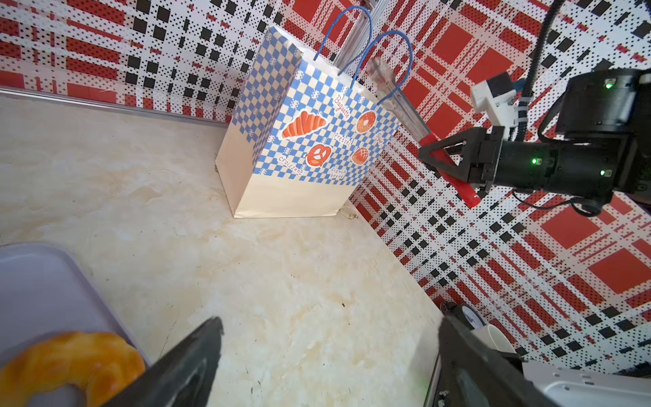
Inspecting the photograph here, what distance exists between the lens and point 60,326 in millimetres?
214

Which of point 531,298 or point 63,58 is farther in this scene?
point 531,298

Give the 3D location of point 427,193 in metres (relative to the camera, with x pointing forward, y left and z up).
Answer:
(0.666, -0.283, 0.018)

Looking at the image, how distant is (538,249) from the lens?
1.782 feet

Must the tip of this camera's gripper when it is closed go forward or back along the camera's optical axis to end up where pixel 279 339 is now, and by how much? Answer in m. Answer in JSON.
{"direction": "forward", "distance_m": 0.229}

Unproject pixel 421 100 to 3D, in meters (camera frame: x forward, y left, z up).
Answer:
(0.645, -0.259, 0.263)

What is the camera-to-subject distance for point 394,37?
667mm

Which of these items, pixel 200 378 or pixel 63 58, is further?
pixel 63 58

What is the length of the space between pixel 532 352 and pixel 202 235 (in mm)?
799

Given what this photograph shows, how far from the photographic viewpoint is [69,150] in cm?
32.9

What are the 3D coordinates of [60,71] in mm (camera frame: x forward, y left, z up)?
(396, 467, 209)

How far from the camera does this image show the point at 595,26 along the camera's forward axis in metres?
0.454

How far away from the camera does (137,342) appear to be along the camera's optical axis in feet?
0.776

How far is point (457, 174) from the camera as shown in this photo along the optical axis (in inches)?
12.18

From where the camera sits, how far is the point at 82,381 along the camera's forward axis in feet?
0.625

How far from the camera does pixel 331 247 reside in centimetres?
52.3

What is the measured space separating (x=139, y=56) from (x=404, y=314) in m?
0.743

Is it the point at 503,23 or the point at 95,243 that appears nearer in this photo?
the point at 95,243

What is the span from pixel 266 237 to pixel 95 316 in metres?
0.238

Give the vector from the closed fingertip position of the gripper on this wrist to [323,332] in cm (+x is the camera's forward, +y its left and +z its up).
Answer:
(27.4, 1.0, -14.8)

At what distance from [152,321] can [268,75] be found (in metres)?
0.342

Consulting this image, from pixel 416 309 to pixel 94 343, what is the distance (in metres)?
0.563

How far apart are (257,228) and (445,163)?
33.6 centimetres

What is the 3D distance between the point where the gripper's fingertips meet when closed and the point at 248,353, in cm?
25.6

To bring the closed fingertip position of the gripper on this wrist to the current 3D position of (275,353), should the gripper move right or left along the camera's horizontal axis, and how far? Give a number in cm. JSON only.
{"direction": "left", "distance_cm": 7.3}

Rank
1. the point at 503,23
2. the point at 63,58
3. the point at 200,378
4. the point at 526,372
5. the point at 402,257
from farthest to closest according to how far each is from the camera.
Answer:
1. the point at 402,257
2. the point at 503,23
3. the point at 63,58
4. the point at 526,372
5. the point at 200,378

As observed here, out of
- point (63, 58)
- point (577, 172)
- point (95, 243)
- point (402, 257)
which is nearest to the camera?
point (577, 172)
